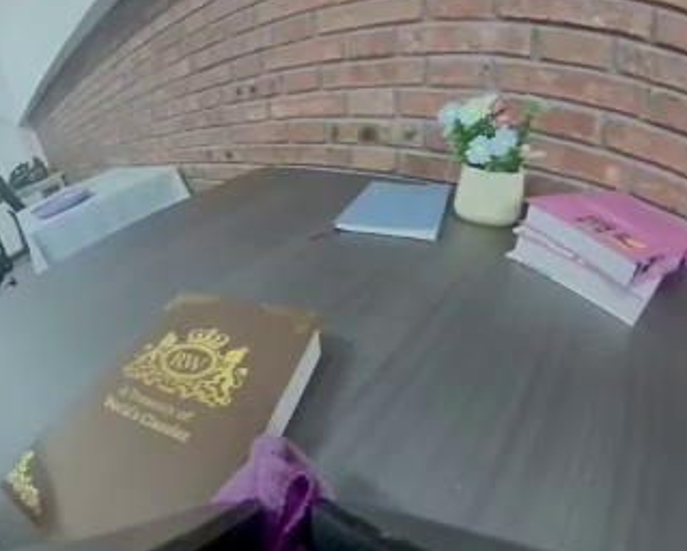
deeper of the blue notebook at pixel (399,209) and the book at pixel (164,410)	The blue notebook.
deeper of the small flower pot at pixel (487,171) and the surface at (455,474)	The small flower pot at pixel (487,171).
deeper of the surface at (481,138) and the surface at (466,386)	The surface at (481,138).
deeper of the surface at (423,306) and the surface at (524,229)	The surface at (524,229).
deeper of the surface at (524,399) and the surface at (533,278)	The surface at (533,278).
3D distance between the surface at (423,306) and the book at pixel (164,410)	10 inches.
